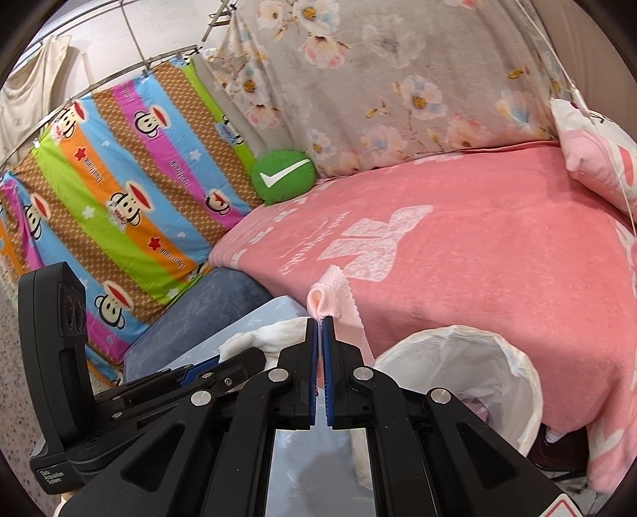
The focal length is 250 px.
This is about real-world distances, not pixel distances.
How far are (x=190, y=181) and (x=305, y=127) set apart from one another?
61.5cm

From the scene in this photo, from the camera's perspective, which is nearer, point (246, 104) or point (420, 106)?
point (420, 106)

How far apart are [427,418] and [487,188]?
606mm

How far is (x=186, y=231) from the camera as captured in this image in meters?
1.055

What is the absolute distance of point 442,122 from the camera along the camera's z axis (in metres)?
0.666

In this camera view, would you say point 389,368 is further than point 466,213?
No

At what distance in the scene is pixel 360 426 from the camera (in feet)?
0.220

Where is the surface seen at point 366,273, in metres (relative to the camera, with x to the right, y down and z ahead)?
(0.088, 0.011, 0.472)

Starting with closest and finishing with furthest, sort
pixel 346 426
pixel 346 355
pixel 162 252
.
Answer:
pixel 346 426 < pixel 346 355 < pixel 162 252

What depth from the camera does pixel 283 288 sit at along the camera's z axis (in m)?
0.672

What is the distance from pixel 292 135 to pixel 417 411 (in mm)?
1343

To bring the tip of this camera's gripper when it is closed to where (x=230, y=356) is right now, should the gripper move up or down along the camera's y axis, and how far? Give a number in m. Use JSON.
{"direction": "down", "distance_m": 0.026}

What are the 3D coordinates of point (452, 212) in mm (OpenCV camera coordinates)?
(293, -122, 484)

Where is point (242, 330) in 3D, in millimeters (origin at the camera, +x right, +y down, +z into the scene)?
(-199, 162, 596)

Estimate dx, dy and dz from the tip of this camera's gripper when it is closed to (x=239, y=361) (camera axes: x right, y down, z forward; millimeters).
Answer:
(-53, 24, 16)

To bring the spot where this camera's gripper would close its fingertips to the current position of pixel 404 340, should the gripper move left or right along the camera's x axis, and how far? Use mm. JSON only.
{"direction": "right", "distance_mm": 122}

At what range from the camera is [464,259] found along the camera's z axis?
37.0cm

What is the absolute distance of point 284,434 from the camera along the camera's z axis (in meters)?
0.310

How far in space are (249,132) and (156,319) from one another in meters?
1.101

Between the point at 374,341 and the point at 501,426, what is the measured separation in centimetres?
30.7

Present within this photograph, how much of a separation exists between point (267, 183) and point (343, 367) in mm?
1300

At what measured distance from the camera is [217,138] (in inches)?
43.28

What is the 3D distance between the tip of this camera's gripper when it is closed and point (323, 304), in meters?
0.019

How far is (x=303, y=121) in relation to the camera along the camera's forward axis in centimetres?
102.0

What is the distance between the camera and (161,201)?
3.068ft

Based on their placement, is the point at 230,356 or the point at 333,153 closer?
the point at 230,356

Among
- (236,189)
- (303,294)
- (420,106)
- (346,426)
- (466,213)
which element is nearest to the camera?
(346,426)
